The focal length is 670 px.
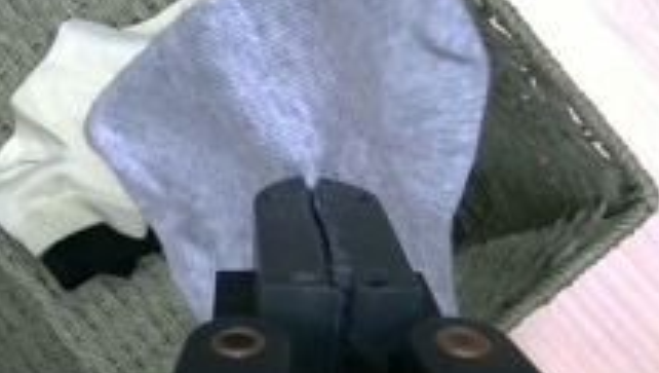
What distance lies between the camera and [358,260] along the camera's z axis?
89mm

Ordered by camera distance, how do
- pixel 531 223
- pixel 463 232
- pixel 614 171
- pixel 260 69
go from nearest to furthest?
pixel 260 69 < pixel 614 171 < pixel 531 223 < pixel 463 232

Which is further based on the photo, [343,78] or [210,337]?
[343,78]

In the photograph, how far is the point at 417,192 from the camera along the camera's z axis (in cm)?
15.7

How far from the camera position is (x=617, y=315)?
353 mm

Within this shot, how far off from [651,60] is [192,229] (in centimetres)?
28.7

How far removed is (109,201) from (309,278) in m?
0.22

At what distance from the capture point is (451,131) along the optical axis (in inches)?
6.11

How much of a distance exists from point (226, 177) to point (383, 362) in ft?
0.26

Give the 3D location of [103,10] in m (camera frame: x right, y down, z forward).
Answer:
(-0.112, -0.087, 0.321)

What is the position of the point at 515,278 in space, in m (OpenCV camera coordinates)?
(0.064, 0.032, 0.242)

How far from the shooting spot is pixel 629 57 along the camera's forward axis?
0.36m

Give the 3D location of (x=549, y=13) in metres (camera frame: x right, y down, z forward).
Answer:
(0.109, -0.087, 0.353)

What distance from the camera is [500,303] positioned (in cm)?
23.2

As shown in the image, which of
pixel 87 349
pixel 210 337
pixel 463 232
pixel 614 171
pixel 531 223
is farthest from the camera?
pixel 463 232

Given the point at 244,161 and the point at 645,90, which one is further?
the point at 645,90

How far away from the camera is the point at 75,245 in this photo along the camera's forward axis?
11.43 inches

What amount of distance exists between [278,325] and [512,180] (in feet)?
0.80

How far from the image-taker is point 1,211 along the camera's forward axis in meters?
0.28

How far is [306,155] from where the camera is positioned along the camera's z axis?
139mm

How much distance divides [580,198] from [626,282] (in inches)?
4.70

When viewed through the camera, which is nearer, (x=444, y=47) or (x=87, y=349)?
(x=444, y=47)

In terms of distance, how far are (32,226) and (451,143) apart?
20.1 cm
